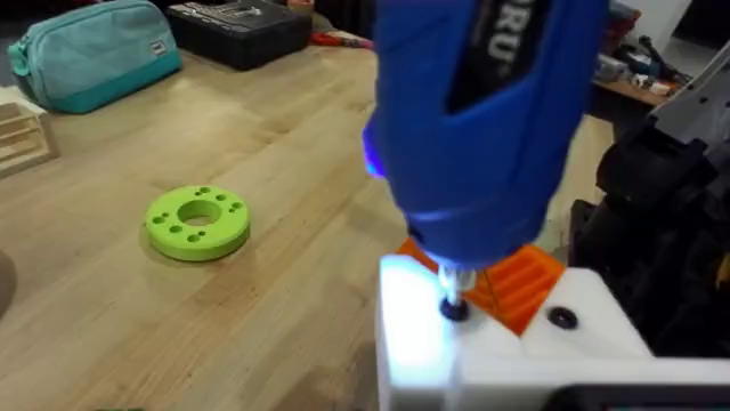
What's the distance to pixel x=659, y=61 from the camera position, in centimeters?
192.7cm
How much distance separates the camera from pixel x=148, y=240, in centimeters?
36.7cm
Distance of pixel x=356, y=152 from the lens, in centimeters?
56.0cm
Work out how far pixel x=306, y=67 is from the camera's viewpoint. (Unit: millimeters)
764mm
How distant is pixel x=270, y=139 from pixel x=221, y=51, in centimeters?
25.1cm
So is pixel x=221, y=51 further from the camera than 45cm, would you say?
Yes
